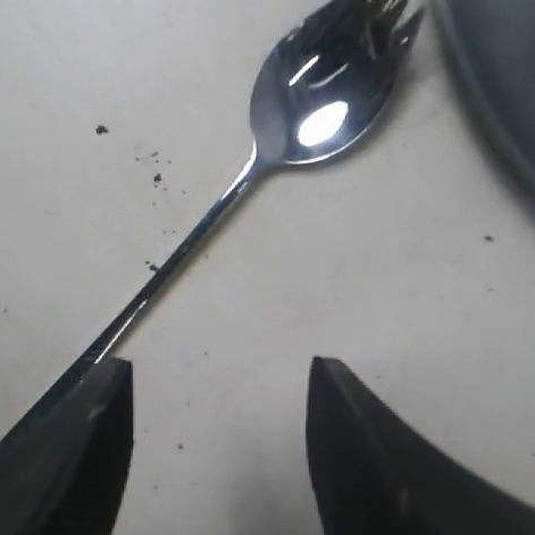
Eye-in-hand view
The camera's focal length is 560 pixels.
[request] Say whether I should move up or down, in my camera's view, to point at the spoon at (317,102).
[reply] Up, in its own frame.
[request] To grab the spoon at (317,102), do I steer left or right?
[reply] Right!
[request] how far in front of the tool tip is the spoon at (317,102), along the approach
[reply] 8.1cm or so.
